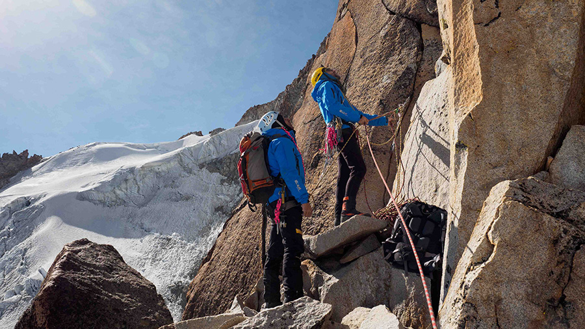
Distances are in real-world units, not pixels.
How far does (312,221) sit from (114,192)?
58.5 feet

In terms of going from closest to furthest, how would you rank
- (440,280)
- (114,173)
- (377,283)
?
1. (440,280)
2. (377,283)
3. (114,173)

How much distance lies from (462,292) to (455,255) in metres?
0.55

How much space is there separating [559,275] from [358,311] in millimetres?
1817

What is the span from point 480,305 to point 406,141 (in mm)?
3590

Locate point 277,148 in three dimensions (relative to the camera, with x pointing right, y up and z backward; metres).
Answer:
(-0.16, 0.17, -3.98)

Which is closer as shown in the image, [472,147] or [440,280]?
[472,147]

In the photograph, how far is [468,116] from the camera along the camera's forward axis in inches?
106

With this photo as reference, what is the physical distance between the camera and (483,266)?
2074mm

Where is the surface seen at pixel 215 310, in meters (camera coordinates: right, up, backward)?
(-1.22, -2.30, -5.86)

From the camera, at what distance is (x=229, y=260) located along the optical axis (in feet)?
21.4

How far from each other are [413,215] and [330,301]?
1.25 meters

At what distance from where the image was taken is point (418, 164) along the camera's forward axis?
4656mm

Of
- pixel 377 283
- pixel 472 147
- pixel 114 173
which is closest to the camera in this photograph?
pixel 472 147

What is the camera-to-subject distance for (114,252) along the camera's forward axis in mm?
5613

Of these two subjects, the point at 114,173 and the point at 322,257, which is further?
the point at 114,173

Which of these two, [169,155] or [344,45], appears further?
[169,155]

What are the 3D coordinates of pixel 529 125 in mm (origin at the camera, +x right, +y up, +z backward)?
(1604, 266, -2512)

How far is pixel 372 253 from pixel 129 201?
19119mm

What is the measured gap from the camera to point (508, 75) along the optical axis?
2615mm

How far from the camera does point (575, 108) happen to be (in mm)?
2615

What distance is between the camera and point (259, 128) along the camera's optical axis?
13.8 ft

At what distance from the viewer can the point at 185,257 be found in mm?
15992
